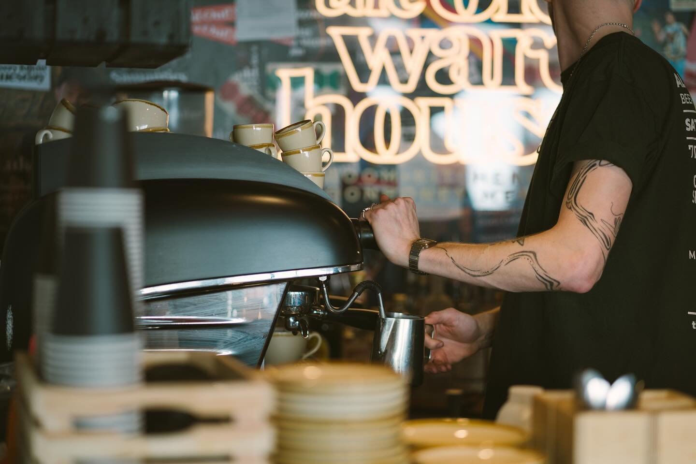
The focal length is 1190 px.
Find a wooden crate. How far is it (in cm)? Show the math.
Location: (182, 395)
Opposite edges: (23, 397), (272, 389)
Size in the image = sqrt((272 - 23)^2 + (397 - 389)^2) = 249 px
Real size: about 24.4 cm
Depth = focal length * real size / size in the image = 1190 * 24.4 / 249 = 116.6 cm
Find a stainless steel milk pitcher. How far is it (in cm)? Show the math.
Location: (401, 345)
Opposite edges: (390, 312), (416, 385)
Size in the image = sqrt((416 - 390)^2 + (385 - 312)^2) = 77 px
Real size: about 11.4 cm
Depth = focal length * real size / size in the image = 1190 * 11.4 / 77 = 176.2 cm
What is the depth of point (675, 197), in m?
1.963
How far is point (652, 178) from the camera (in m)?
1.942
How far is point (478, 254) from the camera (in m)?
1.885
